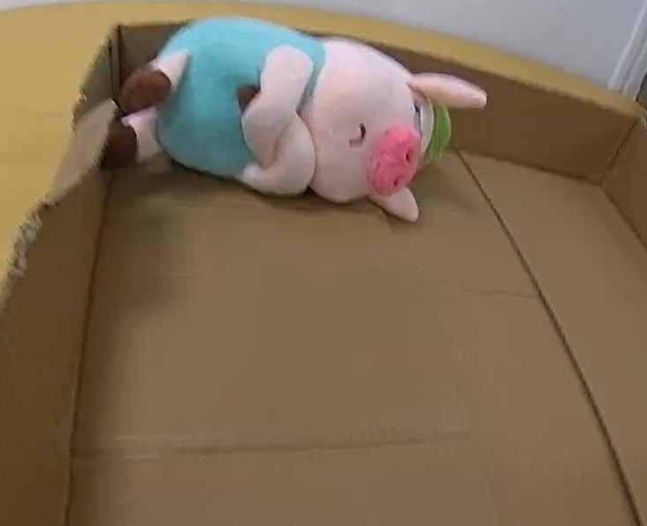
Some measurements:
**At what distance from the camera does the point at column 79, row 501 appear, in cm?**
16.7

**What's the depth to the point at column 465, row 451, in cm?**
22.3

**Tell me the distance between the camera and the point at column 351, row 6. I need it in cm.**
78.3

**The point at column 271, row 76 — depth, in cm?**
27.5

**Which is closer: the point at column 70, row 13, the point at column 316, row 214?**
point at column 316, row 214

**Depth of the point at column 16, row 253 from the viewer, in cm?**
15.4

